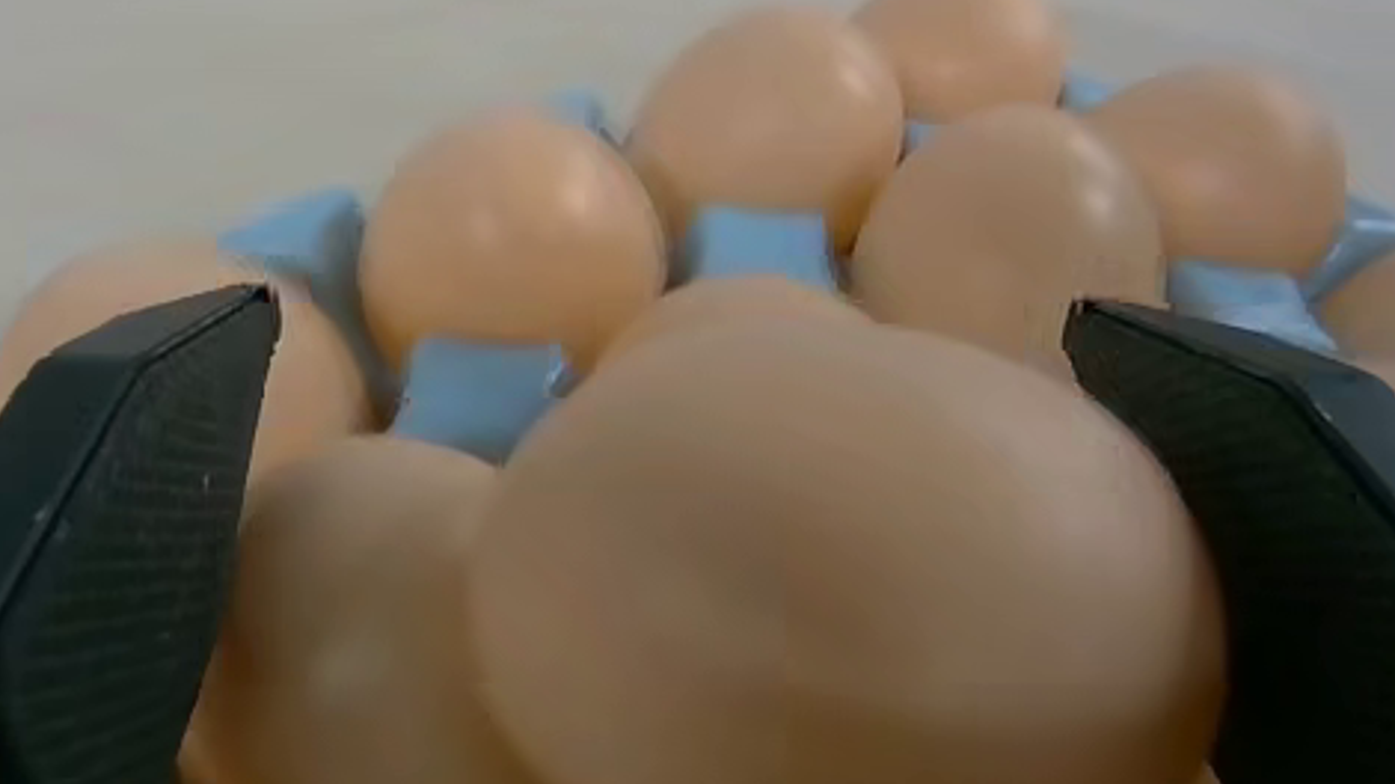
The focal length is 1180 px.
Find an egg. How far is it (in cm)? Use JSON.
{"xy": [850, 619], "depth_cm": 6.3}
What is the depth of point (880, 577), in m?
0.06
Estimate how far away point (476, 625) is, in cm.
8.0
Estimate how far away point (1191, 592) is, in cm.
6.9
